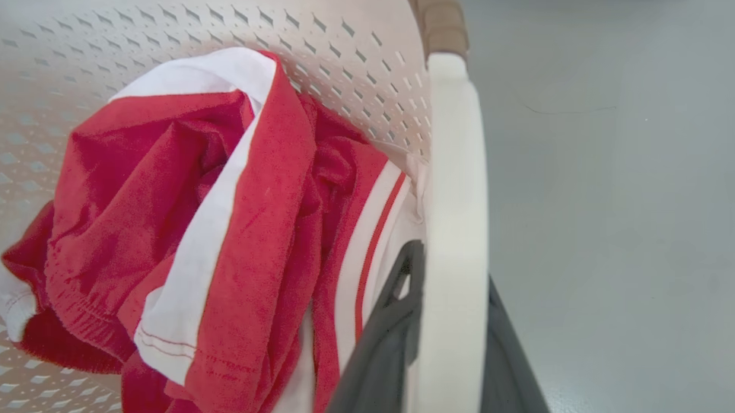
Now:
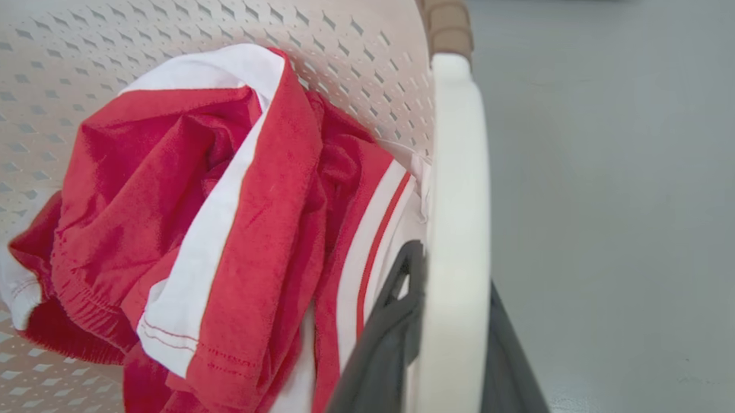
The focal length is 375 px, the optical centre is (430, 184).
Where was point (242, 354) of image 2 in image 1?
moved
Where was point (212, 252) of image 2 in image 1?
moved
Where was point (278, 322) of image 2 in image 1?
moved
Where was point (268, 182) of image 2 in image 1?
moved
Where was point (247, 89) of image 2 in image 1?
moved
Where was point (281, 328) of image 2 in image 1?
moved
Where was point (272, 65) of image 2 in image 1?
moved
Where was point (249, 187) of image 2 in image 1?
moved
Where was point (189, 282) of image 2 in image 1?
moved
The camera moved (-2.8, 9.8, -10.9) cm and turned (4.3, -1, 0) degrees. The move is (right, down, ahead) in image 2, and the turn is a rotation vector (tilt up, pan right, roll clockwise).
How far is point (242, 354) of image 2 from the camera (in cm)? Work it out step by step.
In image 1: it moved, so can't triangulate
Depth by eye ≈ 13.1 cm
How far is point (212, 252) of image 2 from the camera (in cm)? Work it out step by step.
In image 1: it moved, so can't triangulate
Depth by eye ≈ 13.5 cm
